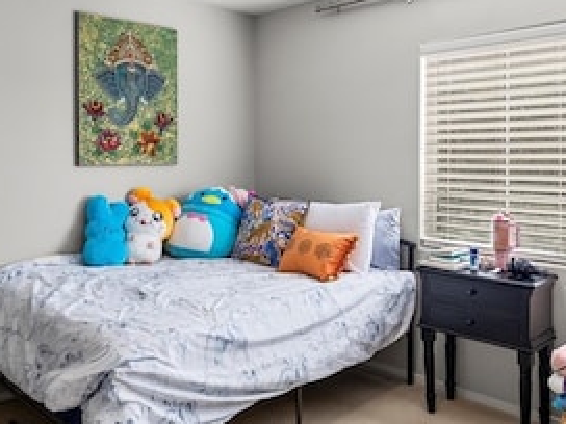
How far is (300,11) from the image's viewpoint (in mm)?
4145

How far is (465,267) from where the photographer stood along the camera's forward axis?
3184 mm

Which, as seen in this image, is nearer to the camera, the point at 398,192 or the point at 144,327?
the point at 144,327

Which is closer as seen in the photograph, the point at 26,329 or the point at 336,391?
the point at 26,329

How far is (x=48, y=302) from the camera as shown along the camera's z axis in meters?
2.67

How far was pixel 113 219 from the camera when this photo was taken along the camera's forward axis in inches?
139

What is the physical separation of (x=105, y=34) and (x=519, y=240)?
8.71 feet

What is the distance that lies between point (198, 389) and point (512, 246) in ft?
5.74

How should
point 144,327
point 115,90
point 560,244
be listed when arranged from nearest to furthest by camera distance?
point 144,327 < point 560,244 < point 115,90

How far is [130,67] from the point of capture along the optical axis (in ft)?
12.2

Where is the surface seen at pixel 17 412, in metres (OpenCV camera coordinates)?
(-1.37, 1.02, 3.19)

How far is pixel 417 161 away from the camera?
3.61m

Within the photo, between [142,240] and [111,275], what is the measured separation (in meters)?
0.45

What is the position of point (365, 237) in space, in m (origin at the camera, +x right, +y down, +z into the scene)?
(0.46, 0.13, 3.45)

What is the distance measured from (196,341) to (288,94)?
2.37 m

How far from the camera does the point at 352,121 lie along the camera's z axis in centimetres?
390

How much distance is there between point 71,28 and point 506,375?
309cm

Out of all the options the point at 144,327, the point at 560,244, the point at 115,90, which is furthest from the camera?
the point at 115,90

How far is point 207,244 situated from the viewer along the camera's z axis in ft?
12.3

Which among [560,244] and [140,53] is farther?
[140,53]

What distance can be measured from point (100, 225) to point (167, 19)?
1455 millimetres

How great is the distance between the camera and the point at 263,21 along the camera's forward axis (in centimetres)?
444

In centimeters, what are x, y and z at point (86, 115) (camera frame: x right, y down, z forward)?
(-117, -59, 353)
